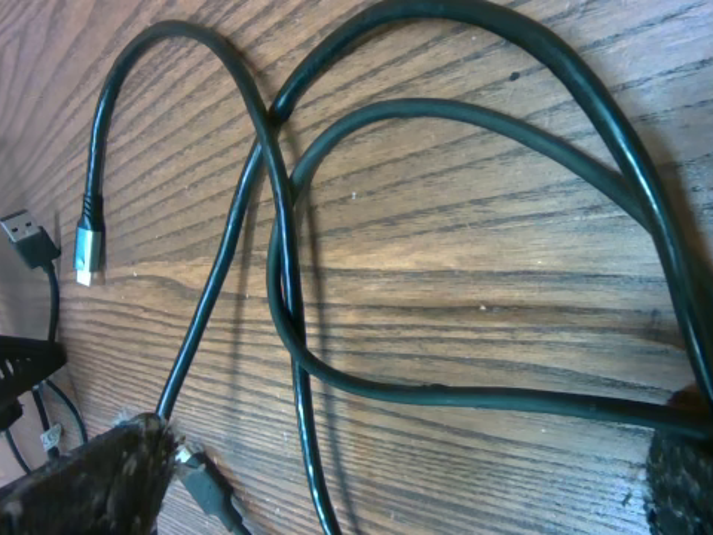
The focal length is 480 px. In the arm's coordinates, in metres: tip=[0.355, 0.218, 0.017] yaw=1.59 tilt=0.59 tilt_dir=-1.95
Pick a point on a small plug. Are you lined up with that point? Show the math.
Small plug: pixel (28, 237)
Where the gripper would land: (478, 388)
Offset right in the image ≈ -0.263 m
Offset up in the image ≈ 0.015 m
Image right, in the arm's axes = (cos(yaw), sin(yaw)) = (cos(1.59), sin(1.59)) = (-0.019, 1.000)
Image up, in the arm's axes = (-sin(yaw), cos(yaw)) = (-1.000, -0.019)
Move = offset right × image right + offset up × image up = -0.263 × (-0.019, 1.000) + 0.015 × (-1.000, -0.019) = (-0.010, -0.263) m
Goal = tip + move = (0.355, 0.218) + (-0.010, -0.263) = (0.345, -0.045) m
Length of the move = √((-0.010)² + (-0.263)²) = 0.263 m
Lined up (within 0.02 m)? 0.263 ≥ 0.02, so no
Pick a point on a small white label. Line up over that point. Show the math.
Small white label: pixel (52, 436)
Where the gripper would land: (478, 388)
Offset right in the image ≈ -0.301 m
Offset up in the image ≈ -0.118 m
Image right, in the arm's axes = (cos(yaw), sin(yaw)) = (cos(1.59), sin(1.59)) = (-0.019, 1.000)
Image up, in the arm's axes = (-sin(yaw), cos(yaw)) = (-1.000, -0.019)
Move = offset right × image right + offset up × image up = -0.301 × (-0.019, 1.000) + (-0.118) × (-1.000, -0.019) = (0.124, -0.299) m
Goal = tip + move = (0.355, 0.218) + (0.124, -0.299) = (0.479, -0.081) m
Length of the move = √(0.124² + (-0.299)²) = 0.324 m
Already lined up (within 0.02 m)? 0.324 ≥ 0.02, so no
